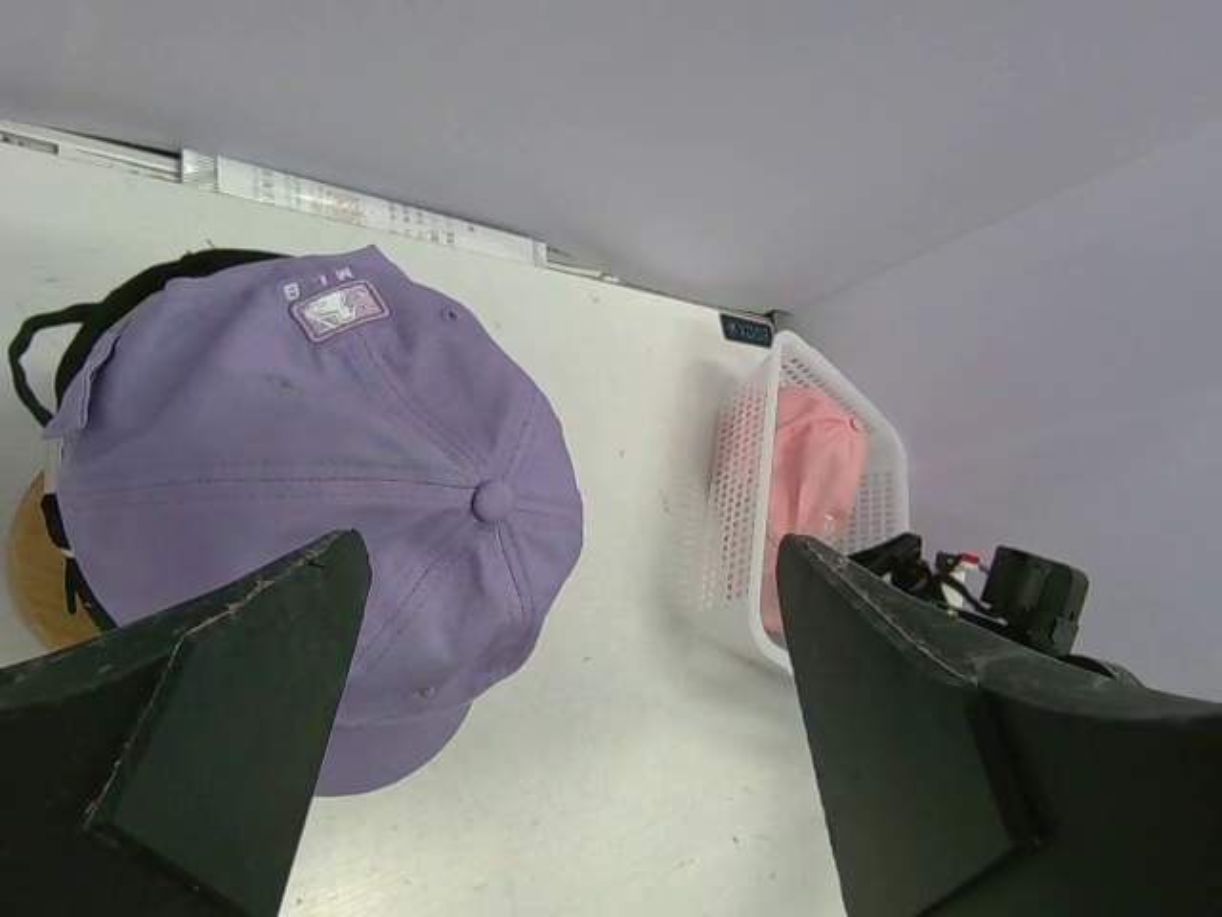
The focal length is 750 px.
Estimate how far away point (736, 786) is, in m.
0.704
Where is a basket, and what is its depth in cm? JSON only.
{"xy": [736, 520], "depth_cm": 71.2}
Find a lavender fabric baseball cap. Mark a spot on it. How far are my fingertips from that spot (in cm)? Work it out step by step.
Where the fingertips would meet: at (569, 550), depth ≈ 14.9 cm
Lavender fabric baseball cap: at (281, 402), depth ≈ 22.9 cm
Ahead = object depth - fingertip depth = 22.9 - 14.9 = 8.0 cm
Right of the fingertips ≈ -9.1 cm
Down from the fingertips ≈ -3.6 cm
Distance = √(ahead² + right² + down²) = √(8.0² + (-9.1)² + (-3.6)²) = 12.6 cm
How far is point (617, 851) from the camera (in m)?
0.593
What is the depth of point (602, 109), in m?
0.555
